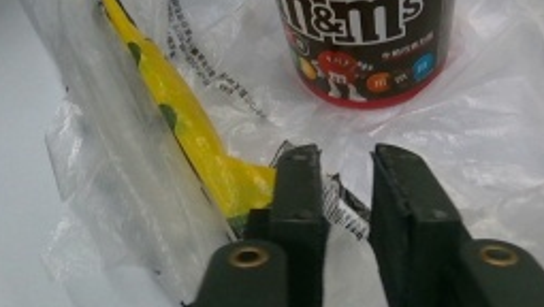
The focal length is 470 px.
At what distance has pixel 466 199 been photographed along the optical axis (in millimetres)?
148

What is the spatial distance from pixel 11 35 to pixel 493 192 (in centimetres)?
25.7

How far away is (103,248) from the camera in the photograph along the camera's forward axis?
0.178 metres

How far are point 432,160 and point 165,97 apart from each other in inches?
3.72

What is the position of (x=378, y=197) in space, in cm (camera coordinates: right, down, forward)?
(2.3, 0.9, 9.6)

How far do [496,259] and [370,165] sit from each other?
3.79 inches

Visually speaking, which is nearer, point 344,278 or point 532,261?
point 532,261

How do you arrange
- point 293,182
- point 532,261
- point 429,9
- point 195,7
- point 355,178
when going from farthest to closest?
point 195,7, point 355,178, point 429,9, point 293,182, point 532,261

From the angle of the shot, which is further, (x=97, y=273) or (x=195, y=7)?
(x=195, y=7)

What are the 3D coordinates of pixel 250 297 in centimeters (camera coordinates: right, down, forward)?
(-0.3, 1.9, 6.3)

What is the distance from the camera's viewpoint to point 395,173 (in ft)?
0.294

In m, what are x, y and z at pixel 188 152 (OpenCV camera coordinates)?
(-0.026, 0.000, 0.151)

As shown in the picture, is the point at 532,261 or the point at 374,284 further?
the point at 374,284

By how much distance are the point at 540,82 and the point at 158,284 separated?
0.157 m

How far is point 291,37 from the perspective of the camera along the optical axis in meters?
0.167

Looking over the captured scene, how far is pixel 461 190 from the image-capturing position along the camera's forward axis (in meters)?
0.151

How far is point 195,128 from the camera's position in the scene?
0.494ft

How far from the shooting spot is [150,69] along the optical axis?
169 millimetres

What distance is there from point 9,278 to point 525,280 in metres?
0.182

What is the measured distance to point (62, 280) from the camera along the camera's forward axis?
0.575ft

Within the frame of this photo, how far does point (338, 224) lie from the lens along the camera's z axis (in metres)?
0.155

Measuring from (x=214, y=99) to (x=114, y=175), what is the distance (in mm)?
50

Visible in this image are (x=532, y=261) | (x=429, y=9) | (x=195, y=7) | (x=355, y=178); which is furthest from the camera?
(x=195, y=7)
